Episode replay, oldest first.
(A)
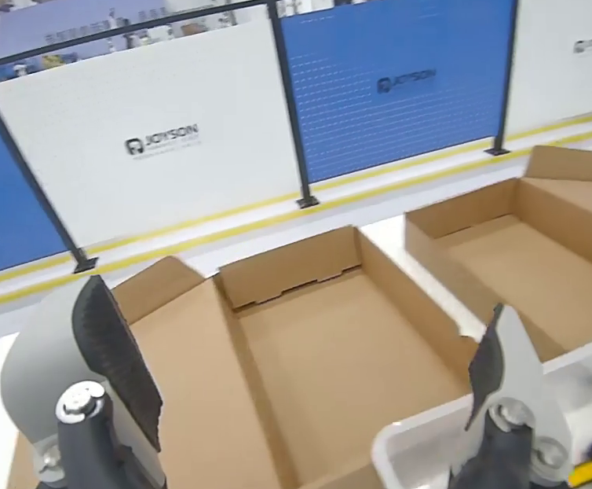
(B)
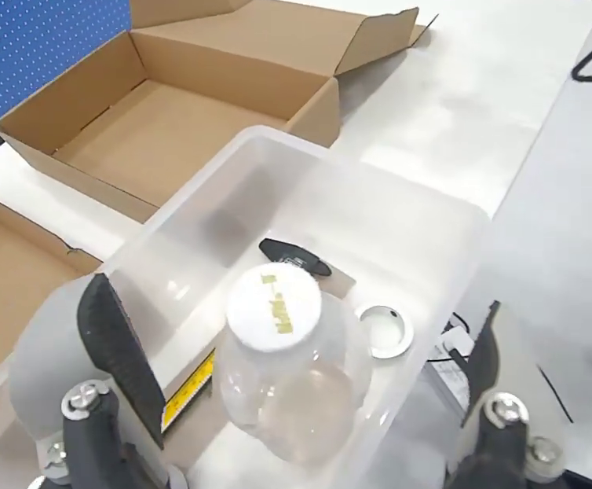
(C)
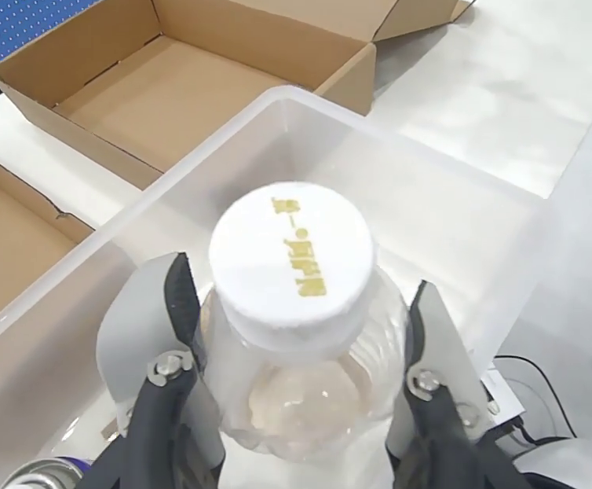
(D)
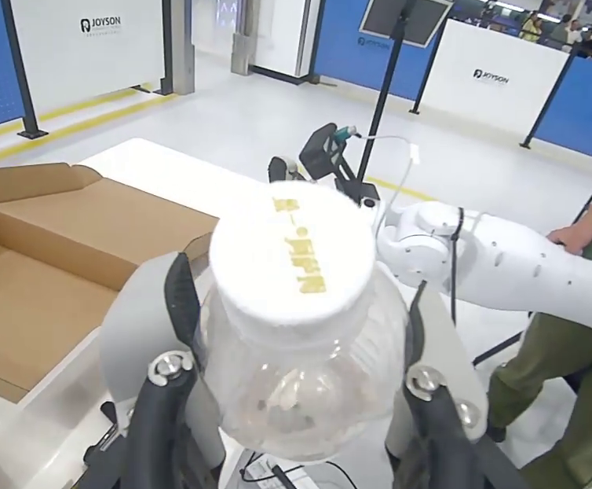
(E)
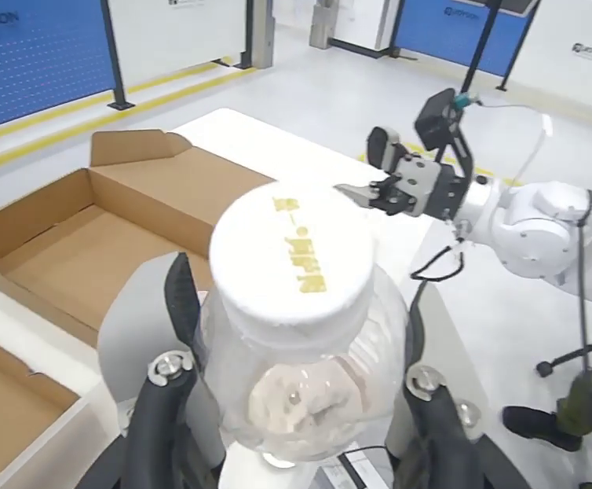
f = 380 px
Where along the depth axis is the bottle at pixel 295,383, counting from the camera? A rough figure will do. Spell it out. ten centimetres
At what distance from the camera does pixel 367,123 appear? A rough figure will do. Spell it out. three hundred twenty-two centimetres
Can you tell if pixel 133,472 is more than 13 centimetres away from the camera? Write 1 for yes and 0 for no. 0
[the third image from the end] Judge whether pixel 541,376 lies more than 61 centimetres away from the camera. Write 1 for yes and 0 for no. 1
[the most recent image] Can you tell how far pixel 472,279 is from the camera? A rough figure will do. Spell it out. one hundred eighty centimetres
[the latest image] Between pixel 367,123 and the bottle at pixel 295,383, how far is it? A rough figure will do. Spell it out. three hundred thirty-five centimetres
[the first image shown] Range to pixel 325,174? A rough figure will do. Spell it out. two hundred sixty centimetres
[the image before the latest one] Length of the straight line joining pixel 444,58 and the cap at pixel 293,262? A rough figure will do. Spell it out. five hundred sixteen centimetres
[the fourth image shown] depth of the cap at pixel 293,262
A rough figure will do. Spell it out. nine centimetres
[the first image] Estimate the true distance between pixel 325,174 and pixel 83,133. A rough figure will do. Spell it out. one hundred forty-two centimetres
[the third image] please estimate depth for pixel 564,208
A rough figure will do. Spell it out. one hundred twenty-two centimetres
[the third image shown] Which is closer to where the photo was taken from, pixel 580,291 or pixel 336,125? pixel 336,125
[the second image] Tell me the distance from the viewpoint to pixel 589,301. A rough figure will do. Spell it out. one hundred two centimetres
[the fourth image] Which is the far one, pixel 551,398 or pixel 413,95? pixel 413,95
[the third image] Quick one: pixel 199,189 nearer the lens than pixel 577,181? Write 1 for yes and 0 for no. 1
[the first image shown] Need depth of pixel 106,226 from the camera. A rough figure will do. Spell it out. two hundred thirty-eight centimetres
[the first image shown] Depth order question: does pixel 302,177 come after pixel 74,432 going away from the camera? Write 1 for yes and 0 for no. 1
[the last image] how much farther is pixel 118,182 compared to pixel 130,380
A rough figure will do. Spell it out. forty-nine centimetres
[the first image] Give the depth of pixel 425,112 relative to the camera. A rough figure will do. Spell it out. two hundred fifty-six centimetres
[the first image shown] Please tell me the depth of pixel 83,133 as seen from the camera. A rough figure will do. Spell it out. two hundred eleven centimetres
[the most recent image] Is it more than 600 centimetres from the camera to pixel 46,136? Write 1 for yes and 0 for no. 0
